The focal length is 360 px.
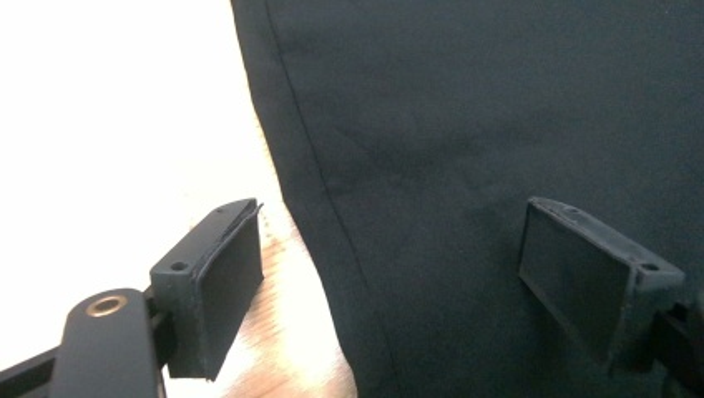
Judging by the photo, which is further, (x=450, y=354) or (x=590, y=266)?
(x=450, y=354)

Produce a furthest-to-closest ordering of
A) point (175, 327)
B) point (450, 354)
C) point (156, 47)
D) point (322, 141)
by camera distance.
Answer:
point (156, 47), point (322, 141), point (450, 354), point (175, 327)

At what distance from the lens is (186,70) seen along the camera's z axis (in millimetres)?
139

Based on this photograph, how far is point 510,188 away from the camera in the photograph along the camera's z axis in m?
0.107

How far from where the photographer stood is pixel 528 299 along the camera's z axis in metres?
0.092

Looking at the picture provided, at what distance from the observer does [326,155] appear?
0.397 feet

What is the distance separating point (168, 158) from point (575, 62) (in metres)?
0.158

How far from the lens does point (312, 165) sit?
12.0 centimetres

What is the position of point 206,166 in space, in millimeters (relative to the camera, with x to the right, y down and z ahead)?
(-49, -11, 121)

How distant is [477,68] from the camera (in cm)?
13.9

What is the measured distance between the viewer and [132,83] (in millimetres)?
137

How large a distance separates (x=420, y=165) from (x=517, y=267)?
1.79 inches

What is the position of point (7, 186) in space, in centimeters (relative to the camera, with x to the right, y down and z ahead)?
(-11.4, -0.4, 11.9)

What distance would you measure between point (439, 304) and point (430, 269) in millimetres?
10

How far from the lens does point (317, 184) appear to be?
0.384ft

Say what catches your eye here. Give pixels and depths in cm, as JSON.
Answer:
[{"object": "shorts", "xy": [498, 106], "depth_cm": 13.2}]

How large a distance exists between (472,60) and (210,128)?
0.102 meters

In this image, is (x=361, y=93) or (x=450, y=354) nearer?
(x=450, y=354)
